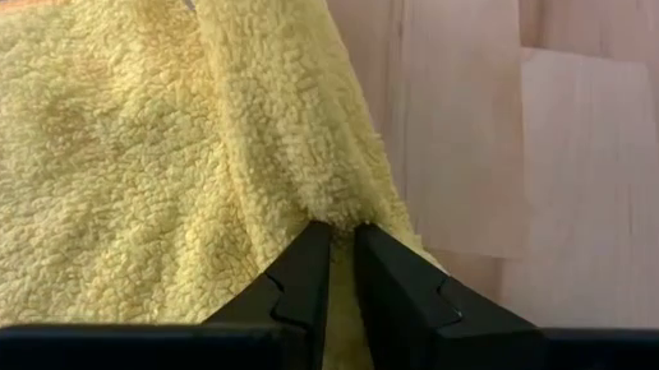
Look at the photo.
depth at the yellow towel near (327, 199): 10.5 centimeters
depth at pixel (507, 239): 11.6 centimeters
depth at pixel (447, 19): 12.9 centimeters
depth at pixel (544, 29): 13.2 centimeters
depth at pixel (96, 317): 10.2 centimeters
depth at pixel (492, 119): 12.3 centimeters
